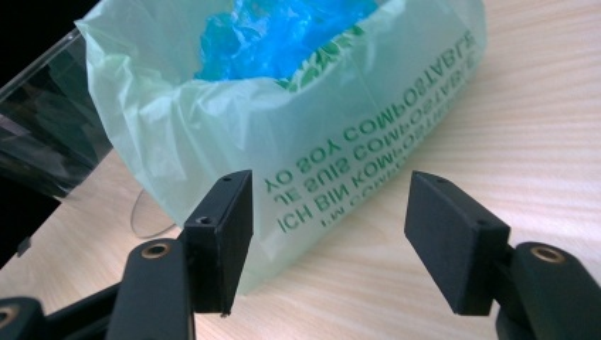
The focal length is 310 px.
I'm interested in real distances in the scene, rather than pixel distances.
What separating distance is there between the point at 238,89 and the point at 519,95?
163 millimetres

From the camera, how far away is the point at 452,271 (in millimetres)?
78

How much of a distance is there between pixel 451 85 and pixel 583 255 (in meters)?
0.093

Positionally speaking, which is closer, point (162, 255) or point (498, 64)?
point (162, 255)

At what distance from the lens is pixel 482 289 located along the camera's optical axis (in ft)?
0.242

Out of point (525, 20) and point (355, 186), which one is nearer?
point (355, 186)

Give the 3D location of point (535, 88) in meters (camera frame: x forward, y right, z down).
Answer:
(0.179, 0.138, -0.048)

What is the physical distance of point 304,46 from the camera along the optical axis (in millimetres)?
176

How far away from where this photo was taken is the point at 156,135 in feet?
0.518

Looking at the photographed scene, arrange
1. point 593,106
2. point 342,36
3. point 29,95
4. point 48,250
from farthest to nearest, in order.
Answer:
1. point 48,250
2. point 29,95
3. point 593,106
4. point 342,36

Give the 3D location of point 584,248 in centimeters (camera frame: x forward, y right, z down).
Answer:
(12.2, 11.4, 3.2)

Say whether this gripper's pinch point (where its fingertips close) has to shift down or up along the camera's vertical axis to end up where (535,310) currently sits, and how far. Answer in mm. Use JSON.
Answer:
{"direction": "down", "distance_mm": 19}

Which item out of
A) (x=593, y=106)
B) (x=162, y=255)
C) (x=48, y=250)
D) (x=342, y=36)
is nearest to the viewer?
(x=162, y=255)

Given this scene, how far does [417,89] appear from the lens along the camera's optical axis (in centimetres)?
15.0

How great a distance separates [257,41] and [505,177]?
5.99 inches

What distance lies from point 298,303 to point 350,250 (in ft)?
0.140

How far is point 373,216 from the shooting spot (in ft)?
0.605

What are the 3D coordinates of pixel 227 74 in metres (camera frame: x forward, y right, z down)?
(0.186, -0.044, -0.058)

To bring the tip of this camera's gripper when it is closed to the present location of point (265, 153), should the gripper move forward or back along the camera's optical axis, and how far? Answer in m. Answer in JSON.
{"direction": "forward", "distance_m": 0.031}

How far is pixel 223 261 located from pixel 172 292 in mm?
19

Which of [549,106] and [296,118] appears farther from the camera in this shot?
[549,106]

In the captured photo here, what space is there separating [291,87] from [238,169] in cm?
4.6

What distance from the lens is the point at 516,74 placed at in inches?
7.57

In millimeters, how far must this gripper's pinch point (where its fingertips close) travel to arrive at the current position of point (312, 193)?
45

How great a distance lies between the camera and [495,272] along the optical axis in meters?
0.071

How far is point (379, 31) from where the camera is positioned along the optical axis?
134 mm

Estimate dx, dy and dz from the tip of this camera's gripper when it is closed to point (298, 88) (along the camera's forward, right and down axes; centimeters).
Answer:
(2.8, -1.0, -4.4)
